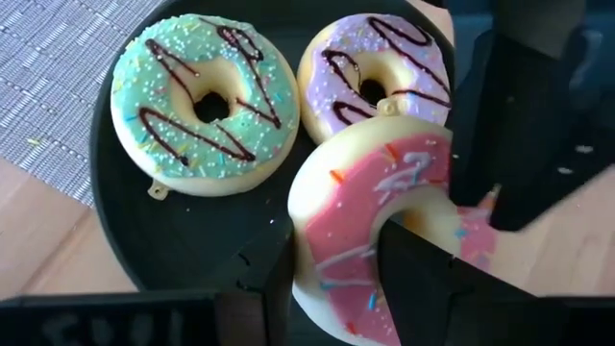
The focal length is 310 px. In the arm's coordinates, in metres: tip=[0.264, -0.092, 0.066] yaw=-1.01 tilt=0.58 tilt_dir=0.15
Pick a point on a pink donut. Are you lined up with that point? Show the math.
Pink donut: at (370, 206)
Spot straight below the gripper: (338, 230)
Offset right in the image: about 0.001 m
Offset up in the image: about 0.006 m
Image right, in the arm's axes = (cos(yaw), sin(yaw)) = (cos(-1.01), sin(-1.01)) = (0.532, -0.847)
Image up, in the arm's axes = (-sin(yaw), cos(yaw)) = (0.847, 0.532)
Move = offset right * image right + offset up * image up = 0.001 * (0.532, -0.847) + 0.006 * (0.847, 0.532) = (0.006, 0.002) m
Target = tip + move = (0.264, -0.092) + (0.006, 0.002) = (0.270, -0.090) m
Distance to move = sqrt(0.006^2 + 0.002^2) = 0.006 m
Lined up (within 0.02 m)? 0.006 < 0.02, so yes
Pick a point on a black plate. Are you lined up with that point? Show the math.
Black plate: at (184, 251)
Spot straight below the gripper: (338, 230)
Offset right in the image: about -0.057 m
Offset up in the image: about -0.009 m
Image right, in the arm's axes = (cos(yaw), sin(yaw)) = (cos(-1.01), sin(-1.01)) = (0.532, -0.847)
Image up, in the arm's axes = (-sin(yaw), cos(yaw)) = (0.847, 0.532)
Move = offset right * image right + offset up * image up = -0.057 * (0.532, -0.847) + (-0.009) * (0.847, 0.532) = (-0.038, 0.043) m
Target = tip + move = (0.264, -0.092) + (-0.038, 0.043) = (0.226, -0.049) m
Distance to move = sqrt((-0.038)^2 + 0.043^2) = 0.057 m
Lined up (within 0.02 m)? 0.057 >= 0.02, so no
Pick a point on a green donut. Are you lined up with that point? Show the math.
Green donut: at (204, 100)
Spot straight below the gripper: (338, 230)
Offset right in the image: about -0.052 m
Offset up in the image: about 0.062 m
Image right, in the arm's axes = (cos(yaw), sin(yaw)) = (cos(-1.01), sin(-1.01)) = (0.532, -0.847)
Image up, in the arm's axes = (-sin(yaw), cos(yaw)) = (0.847, 0.532)
Move = offset right * image right + offset up * image up = -0.052 * (0.532, -0.847) + 0.062 * (0.847, 0.532) = (0.025, 0.077) m
Target = tip + move = (0.264, -0.092) + (0.025, 0.077) = (0.289, -0.015) m
Distance to move = sqrt(0.025^2 + 0.077^2) = 0.081 m
Lined up (within 0.02 m)? 0.081 >= 0.02, so no
